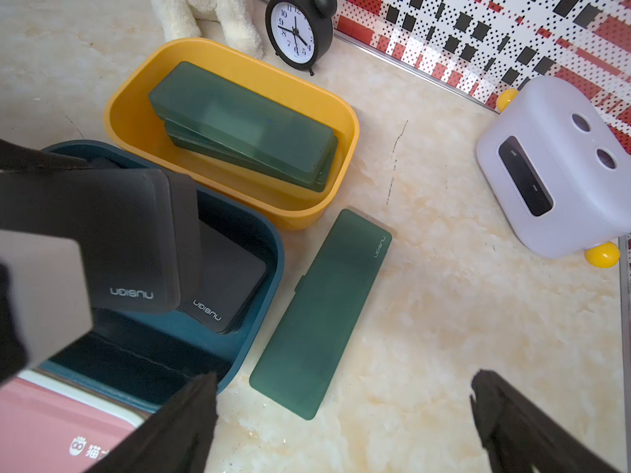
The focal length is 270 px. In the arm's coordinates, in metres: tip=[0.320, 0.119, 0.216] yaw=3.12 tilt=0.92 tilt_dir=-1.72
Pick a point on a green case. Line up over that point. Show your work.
Green case: pixel (321, 312)
Spot straight below the gripper: (310, 387)
Gap right in the image ≈ 0.007 m
Gap up in the image ≈ 0.064 m
Image right, in the arm's axes = (cos(yaw), sin(yaw)) = (cos(3.12), sin(3.12)) = (-1.000, 0.022)
Image up, in the arm's axes = (-sin(yaw), cos(yaw)) = (-0.022, -1.000)
Move = gap right × image right + gap up × image up = 0.007 × (-1.000, 0.022) + 0.064 × (-0.022, -1.000) = (-0.008, -0.064) m
New position = tip + move = (0.320, 0.119) + (-0.008, -0.064) = (0.312, 0.055) m
Distance to move = √((-0.008)² + (-0.064)²) = 0.064 m
Already lined up (within 0.02 m)? 0.064 ≥ 0.02, so no
